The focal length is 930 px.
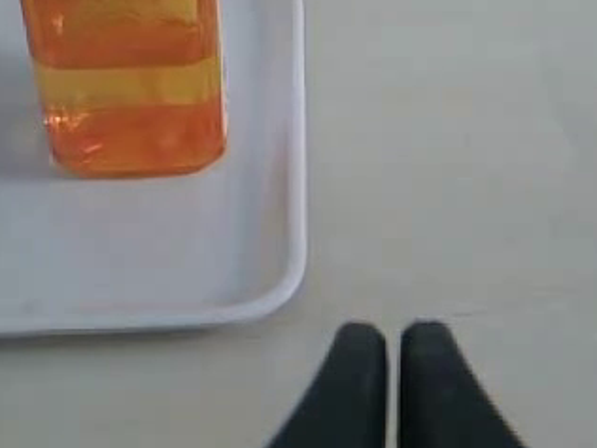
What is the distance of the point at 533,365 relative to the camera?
33.2cm

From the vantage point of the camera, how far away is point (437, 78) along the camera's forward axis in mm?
475

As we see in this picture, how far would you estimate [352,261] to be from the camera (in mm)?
375

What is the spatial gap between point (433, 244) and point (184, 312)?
0.104m

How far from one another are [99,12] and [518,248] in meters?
0.187

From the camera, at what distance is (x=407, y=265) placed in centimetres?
37.2

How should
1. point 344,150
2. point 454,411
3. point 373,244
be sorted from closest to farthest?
point 454,411 < point 373,244 < point 344,150

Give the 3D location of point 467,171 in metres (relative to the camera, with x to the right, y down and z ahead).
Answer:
(0.076, -0.024, 0.417)

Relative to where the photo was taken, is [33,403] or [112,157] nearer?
[33,403]

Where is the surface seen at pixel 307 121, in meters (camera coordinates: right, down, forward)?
(0.004, -0.049, 0.447)

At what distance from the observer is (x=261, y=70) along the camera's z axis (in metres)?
0.481

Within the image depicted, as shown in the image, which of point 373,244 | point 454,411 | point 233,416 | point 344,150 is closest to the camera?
point 454,411

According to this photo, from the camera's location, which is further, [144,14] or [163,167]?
[163,167]

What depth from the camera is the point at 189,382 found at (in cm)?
33.3

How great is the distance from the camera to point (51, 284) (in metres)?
0.370

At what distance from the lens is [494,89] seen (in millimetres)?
467

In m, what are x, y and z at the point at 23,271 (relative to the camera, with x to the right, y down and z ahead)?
(-0.104, 0.017, 0.376)

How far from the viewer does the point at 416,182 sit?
412mm

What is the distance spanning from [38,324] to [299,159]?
130mm

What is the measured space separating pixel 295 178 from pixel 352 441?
0.320m

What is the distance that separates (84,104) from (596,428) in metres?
0.224

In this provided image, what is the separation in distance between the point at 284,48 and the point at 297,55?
0.57 inches
